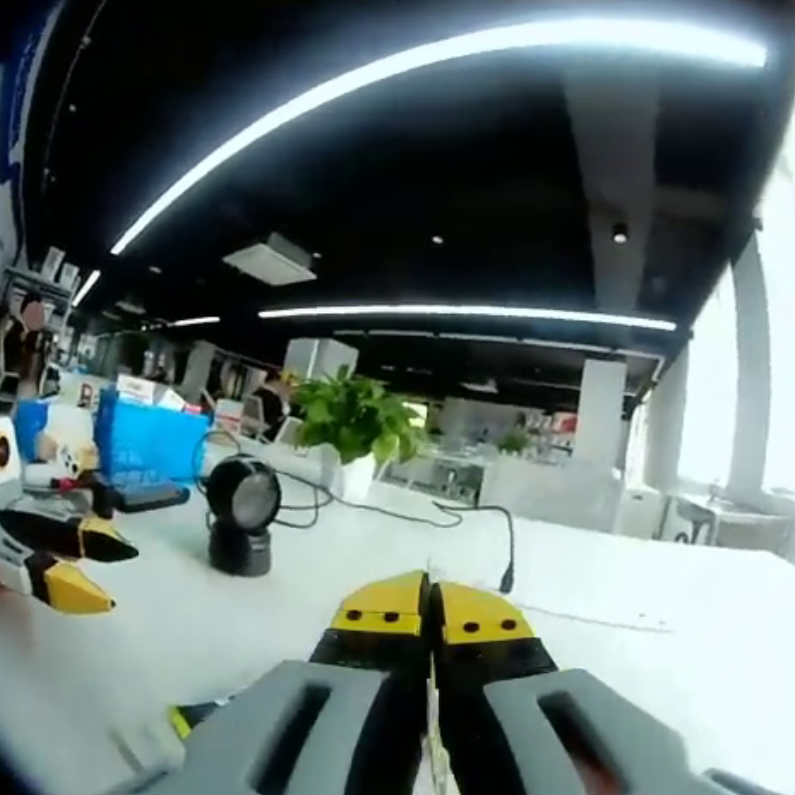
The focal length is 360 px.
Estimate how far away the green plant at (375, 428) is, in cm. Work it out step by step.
True size ≈ 32.7 cm
Edges: (297, 394), (418, 447)
Size in pixels = √((418 − 297)² + (447 − 394)²) = 132 px
Depth = focal length × true size ÷ size in pixels = 360 × 32.7 ÷ 132 = 89.2 cm
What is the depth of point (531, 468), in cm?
115.0
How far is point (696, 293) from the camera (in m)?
2.92
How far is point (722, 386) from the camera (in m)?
2.40
